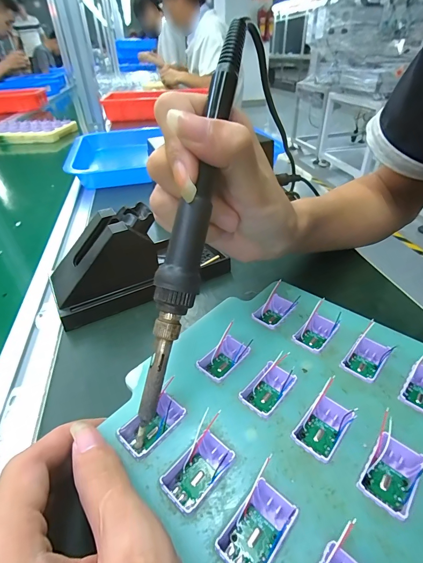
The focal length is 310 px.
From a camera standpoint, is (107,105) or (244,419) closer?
(244,419)

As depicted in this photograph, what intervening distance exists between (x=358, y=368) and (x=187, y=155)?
157 millimetres

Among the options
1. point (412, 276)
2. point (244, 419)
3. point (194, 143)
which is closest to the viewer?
point (194, 143)

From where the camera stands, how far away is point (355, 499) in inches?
5.03

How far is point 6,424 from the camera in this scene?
195 mm

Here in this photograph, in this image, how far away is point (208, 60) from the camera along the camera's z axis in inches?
52.83

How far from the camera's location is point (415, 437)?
147 mm

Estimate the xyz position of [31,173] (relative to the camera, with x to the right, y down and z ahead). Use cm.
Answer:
(-55.5, -33.4, 95.6)

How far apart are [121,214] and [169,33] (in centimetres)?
249.7

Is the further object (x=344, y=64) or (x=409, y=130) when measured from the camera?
(x=344, y=64)

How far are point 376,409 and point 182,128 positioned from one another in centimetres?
16.5

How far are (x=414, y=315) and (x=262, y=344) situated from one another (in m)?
0.147

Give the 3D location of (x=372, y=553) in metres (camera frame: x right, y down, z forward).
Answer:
(0.059, 0.100, 0.114)

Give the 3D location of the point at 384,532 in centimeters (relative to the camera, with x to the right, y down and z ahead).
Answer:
(6.6, 9.6, 11.8)

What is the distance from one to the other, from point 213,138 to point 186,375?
12.7 centimetres

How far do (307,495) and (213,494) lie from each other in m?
0.039

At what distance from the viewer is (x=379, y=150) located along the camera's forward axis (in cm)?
29.9

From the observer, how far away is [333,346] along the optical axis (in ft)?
0.634

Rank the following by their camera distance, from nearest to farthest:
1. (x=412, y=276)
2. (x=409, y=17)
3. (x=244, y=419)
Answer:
(x=244, y=419) → (x=412, y=276) → (x=409, y=17)

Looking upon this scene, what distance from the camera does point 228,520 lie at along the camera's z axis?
123 mm

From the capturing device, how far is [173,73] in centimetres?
141.3

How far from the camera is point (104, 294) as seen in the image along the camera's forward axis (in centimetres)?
26.3

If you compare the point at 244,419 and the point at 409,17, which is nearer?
the point at 244,419
